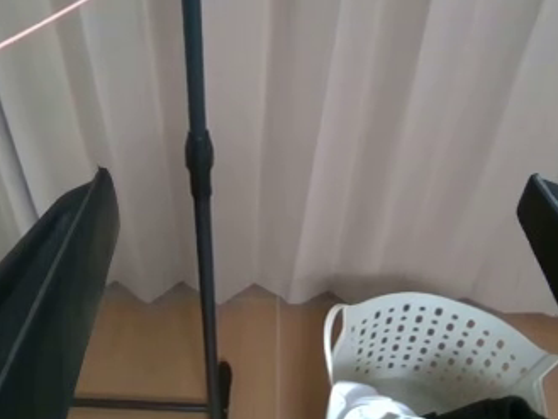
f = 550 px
- is point (270,333) more distant from the lens than point (519,351)
(yes/no)
- yes
- Which object lies further away from the lens, point (314,323) or point (548,89)?
- point (314,323)
- Camera-to-point (128,75) range?
- 104.6 cm
- Could you check if point (429,122) is closer to the camera than 200 cm? (yes/no)
- yes
- What's the camera depth reading for point (491,102)?
- 106.9 cm
